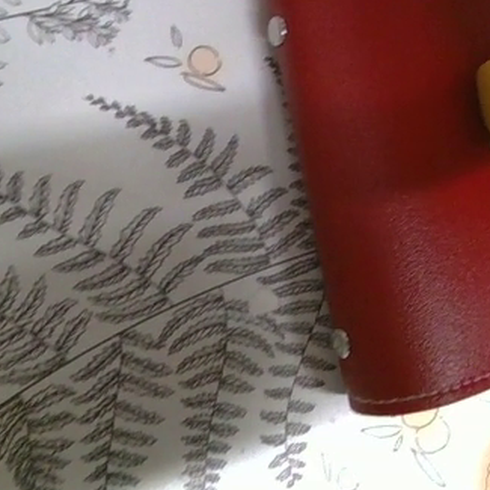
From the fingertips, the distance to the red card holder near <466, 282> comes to 7 cm.
